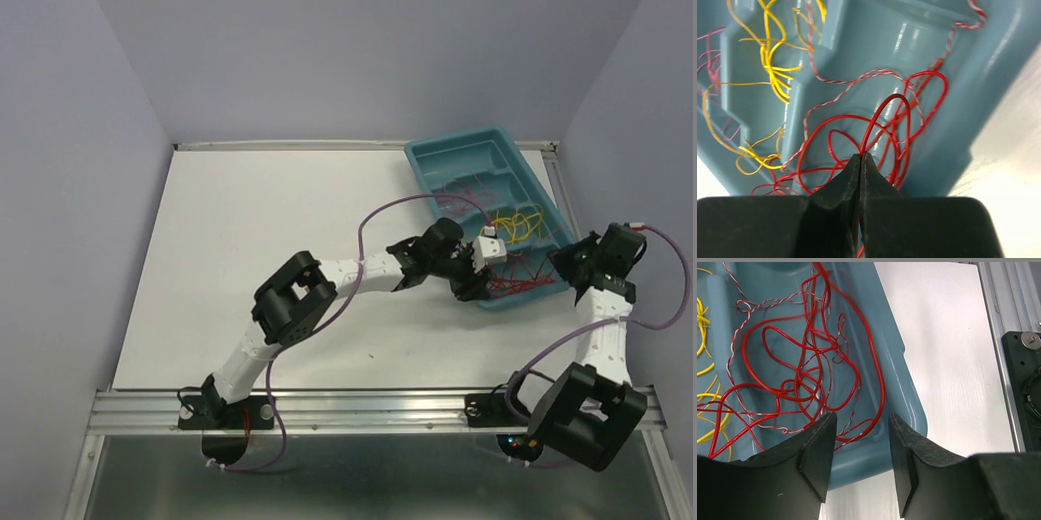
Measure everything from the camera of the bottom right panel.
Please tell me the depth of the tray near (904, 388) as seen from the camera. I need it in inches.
6.1 inches.
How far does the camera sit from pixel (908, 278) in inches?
12.0 inches.
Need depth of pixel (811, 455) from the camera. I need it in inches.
3.6 inches.
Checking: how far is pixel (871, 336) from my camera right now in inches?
6.7 inches.
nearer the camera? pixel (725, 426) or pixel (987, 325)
Pixel (725, 426).
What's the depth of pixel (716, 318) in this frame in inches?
6.6 inches.
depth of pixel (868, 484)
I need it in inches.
8.6 inches.
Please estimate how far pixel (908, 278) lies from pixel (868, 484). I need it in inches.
11.2 inches.
